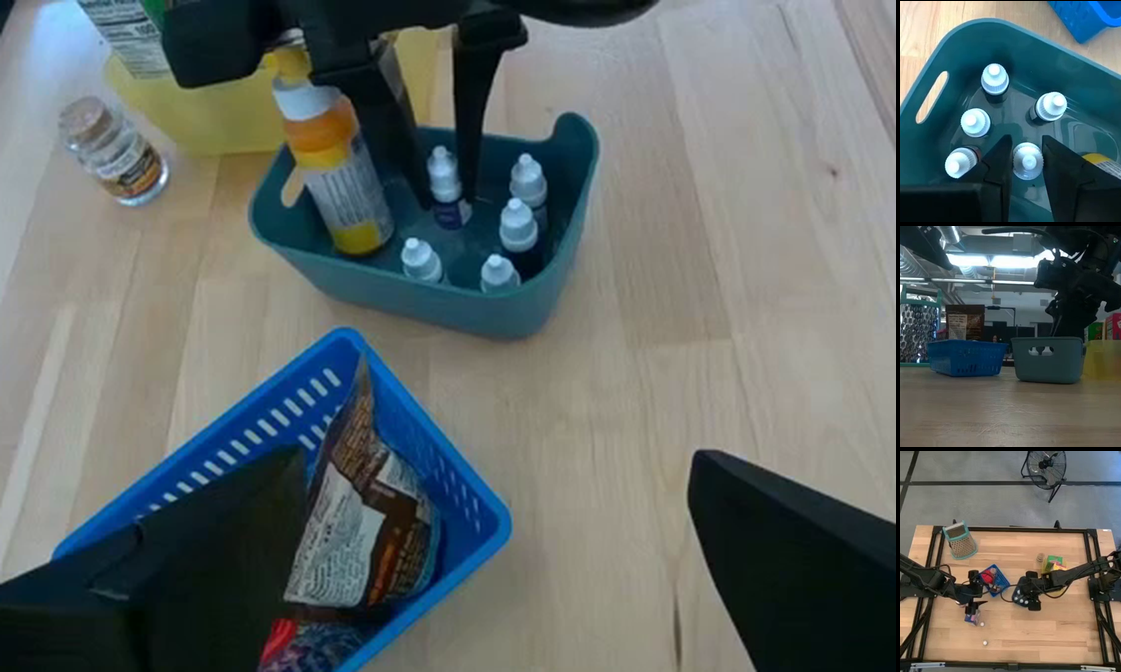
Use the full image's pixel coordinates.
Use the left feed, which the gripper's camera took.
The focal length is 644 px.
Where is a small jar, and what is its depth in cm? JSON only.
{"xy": [114, 147], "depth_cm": 38.4}
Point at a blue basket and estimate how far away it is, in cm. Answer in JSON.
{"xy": [389, 518], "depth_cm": 24.1}
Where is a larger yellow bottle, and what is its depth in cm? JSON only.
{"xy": [325, 163], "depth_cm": 29.9}
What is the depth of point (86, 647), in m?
0.052
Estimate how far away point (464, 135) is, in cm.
27.3
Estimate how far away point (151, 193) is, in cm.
41.5
